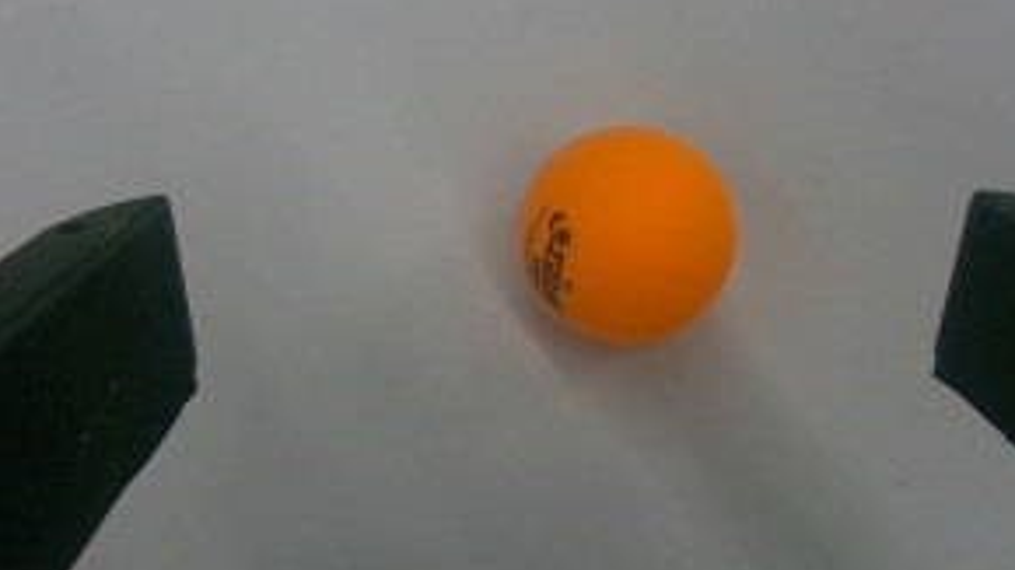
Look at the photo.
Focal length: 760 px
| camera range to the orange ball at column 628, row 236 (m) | 0.127 |
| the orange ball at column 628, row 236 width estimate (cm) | 3.8 |
